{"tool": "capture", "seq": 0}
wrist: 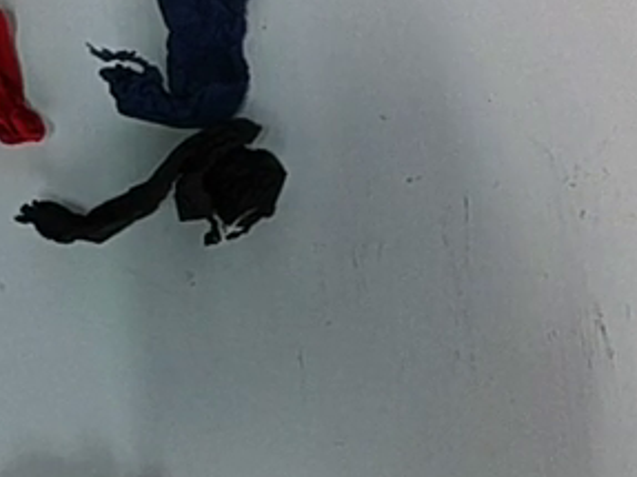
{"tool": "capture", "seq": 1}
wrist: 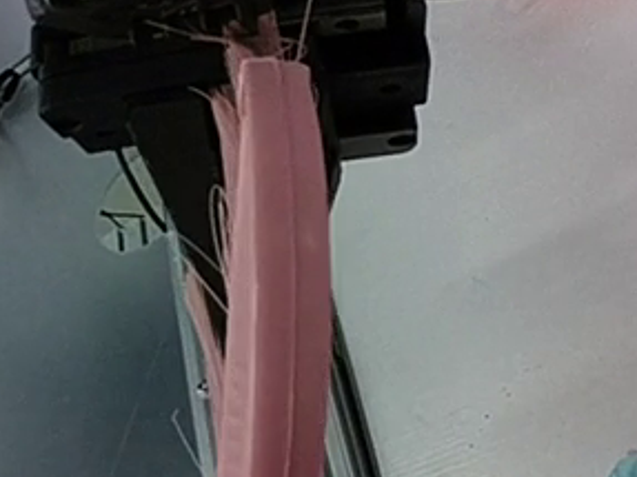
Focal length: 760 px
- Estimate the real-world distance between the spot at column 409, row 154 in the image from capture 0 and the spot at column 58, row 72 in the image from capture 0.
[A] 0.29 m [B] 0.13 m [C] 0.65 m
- [B]
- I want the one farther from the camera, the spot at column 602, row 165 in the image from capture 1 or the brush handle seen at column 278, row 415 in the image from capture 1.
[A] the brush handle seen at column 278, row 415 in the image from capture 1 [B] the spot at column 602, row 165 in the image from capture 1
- [B]
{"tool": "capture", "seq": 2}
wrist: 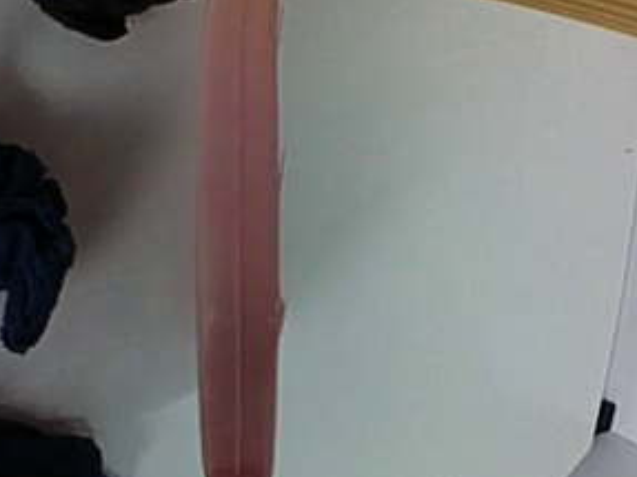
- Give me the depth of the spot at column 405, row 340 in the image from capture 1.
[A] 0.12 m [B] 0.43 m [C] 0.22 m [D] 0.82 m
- [B]
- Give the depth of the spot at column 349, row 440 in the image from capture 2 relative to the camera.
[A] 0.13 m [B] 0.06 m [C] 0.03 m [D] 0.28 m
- [D]
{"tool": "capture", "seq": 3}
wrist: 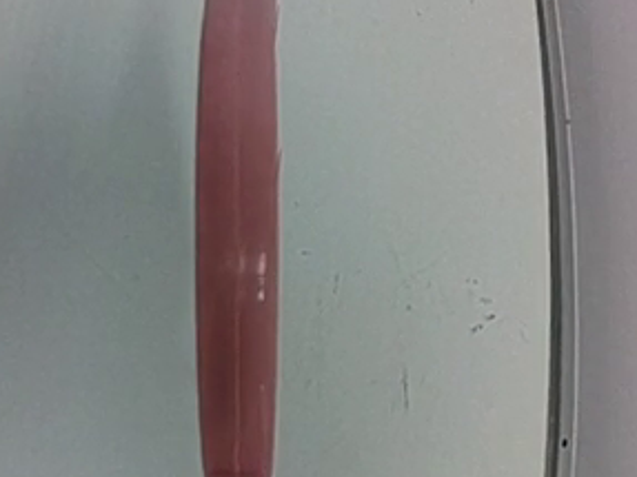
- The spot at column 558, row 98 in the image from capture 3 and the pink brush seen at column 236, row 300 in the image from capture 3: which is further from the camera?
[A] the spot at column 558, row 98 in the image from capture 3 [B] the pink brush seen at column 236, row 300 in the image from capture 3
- [A]
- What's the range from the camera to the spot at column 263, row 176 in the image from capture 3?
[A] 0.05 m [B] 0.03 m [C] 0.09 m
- [C]
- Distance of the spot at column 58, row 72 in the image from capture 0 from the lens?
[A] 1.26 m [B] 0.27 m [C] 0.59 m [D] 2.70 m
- [B]
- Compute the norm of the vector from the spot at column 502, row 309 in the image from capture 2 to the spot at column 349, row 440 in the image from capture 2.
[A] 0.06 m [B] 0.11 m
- [B]
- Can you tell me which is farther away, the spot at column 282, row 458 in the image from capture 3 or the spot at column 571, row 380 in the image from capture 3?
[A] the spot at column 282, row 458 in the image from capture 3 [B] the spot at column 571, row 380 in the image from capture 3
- [B]
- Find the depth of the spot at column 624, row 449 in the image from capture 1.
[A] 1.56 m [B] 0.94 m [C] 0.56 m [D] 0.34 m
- [D]
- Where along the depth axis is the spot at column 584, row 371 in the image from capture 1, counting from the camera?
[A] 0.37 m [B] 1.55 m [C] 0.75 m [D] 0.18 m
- [A]
